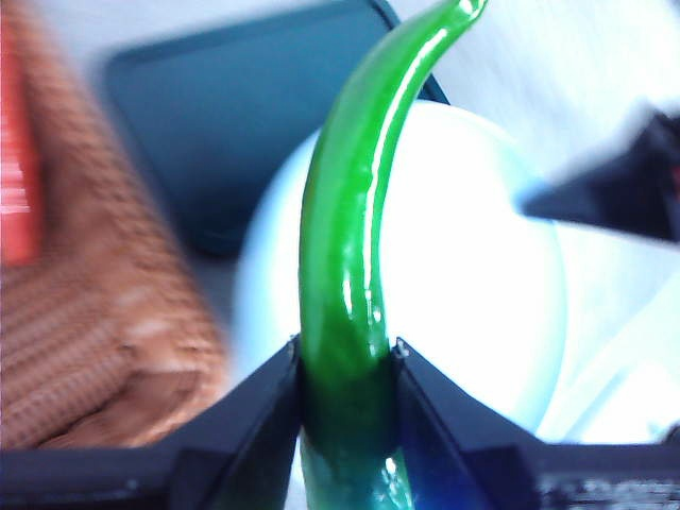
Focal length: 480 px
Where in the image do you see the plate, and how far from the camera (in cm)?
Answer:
<468, 276>, 26 centimetres
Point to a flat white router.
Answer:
not in this picture
